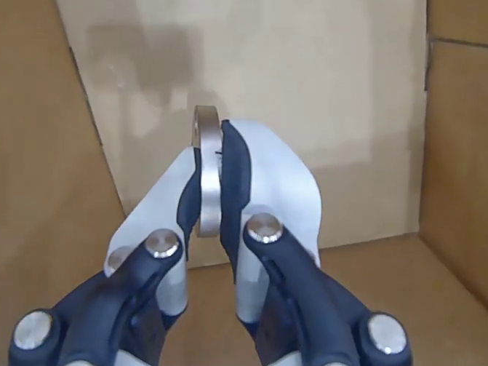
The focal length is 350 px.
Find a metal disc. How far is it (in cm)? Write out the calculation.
Pixel: (209, 175)
Edges: (207, 106), (207, 236)
Size in pixels = 236 - 106 = 130 px
Actual size ≈ 4.6 cm
Distance = focal length · actual size / size in pixels = 350 · 4.6 / 130 = 12.4 cm
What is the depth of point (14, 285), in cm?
12.7
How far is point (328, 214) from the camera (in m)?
0.26
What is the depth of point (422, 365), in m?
0.17
